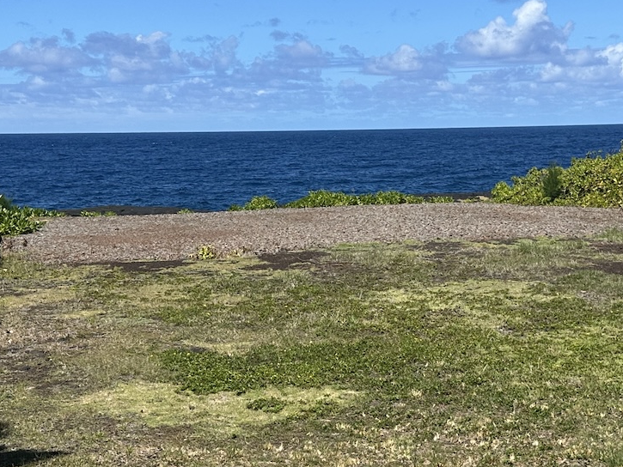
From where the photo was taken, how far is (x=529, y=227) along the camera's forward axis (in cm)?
2689

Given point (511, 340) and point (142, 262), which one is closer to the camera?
point (511, 340)

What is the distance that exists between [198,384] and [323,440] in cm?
264

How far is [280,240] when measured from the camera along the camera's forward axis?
2569cm

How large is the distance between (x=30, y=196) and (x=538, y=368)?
68.2m

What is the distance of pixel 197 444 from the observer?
9.71 metres

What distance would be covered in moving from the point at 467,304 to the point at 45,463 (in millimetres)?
9006

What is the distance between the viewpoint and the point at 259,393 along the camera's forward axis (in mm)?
11418

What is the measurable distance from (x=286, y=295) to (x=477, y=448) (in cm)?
881

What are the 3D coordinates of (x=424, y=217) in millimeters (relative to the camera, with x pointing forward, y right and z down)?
(30307, 3696, -513)

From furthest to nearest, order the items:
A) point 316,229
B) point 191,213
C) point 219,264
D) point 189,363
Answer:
point 191,213, point 316,229, point 219,264, point 189,363

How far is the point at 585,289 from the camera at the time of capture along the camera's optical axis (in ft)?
56.9

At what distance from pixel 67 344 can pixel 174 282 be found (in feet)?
18.5

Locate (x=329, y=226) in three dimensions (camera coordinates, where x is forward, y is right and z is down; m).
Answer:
(28.92, 0.57, -0.21)

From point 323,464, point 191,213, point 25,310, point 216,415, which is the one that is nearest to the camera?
point 323,464

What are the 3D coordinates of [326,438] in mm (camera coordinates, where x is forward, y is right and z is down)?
(9748, 152, 2164)

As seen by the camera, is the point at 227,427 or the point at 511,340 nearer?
the point at 227,427

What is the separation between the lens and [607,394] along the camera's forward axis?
10.8 metres

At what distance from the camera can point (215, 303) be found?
676 inches

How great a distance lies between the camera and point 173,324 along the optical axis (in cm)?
1546

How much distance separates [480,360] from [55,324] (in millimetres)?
7280

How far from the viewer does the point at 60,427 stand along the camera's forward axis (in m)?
10.3

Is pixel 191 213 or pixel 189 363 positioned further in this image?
pixel 191 213
